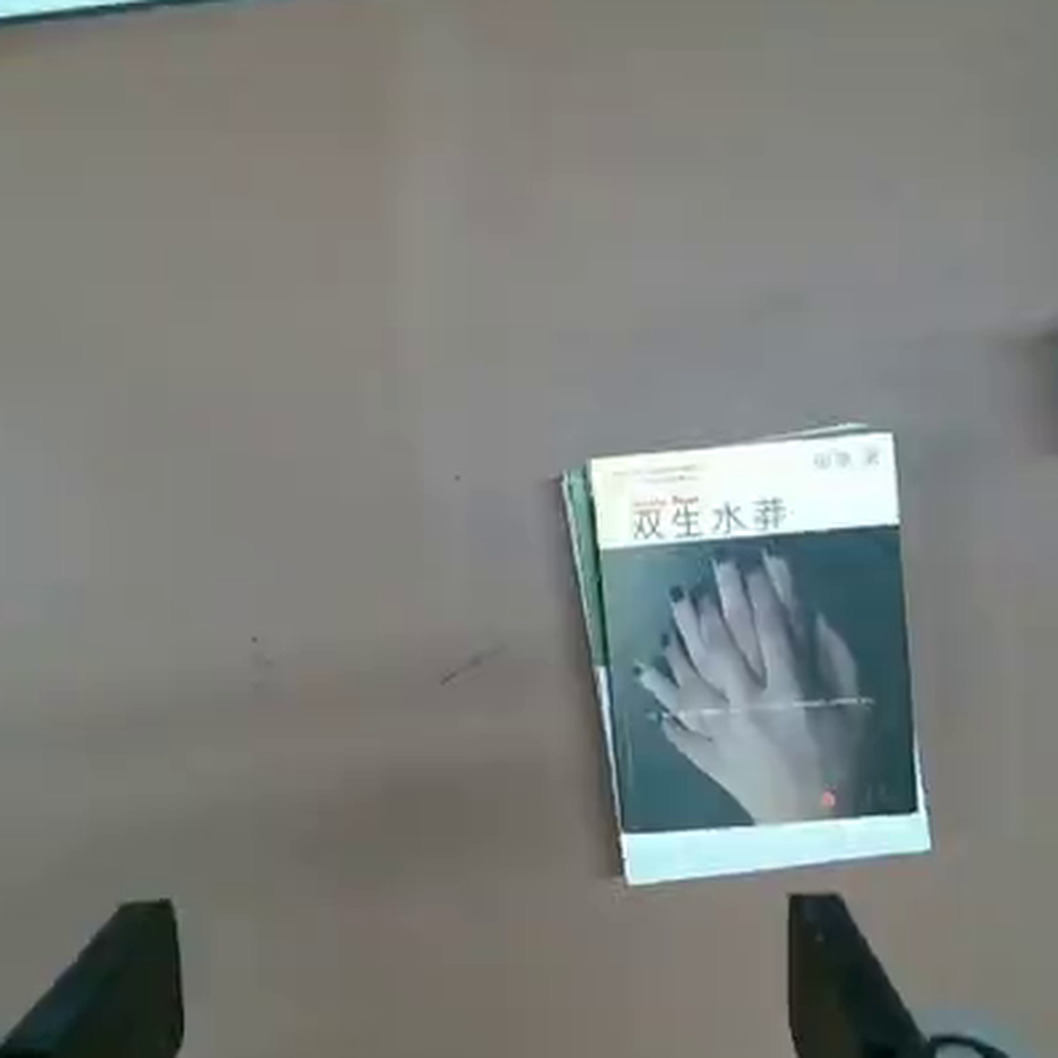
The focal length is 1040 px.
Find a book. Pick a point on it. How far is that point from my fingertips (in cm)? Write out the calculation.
Where the fingertips would meet: pixel (493, 902), depth: about 15.6 cm
Book: pixel (739, 568), depth: about 56.9 cm
Forward = object depth - fingertip depth = 56.9 - 15.6 = 41.3 cm
Right of the fingertips: about 11.3 cm
Down from the fingertips: about -3.9 cm
Distance = sqrt(forward^2 + right^2 + down^2) = sqrt(41.3^2 + 11.3^2 + (-3.9)^2) = 43.0 cm
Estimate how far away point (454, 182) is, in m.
0.626
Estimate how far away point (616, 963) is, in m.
0.623
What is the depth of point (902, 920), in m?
0.622
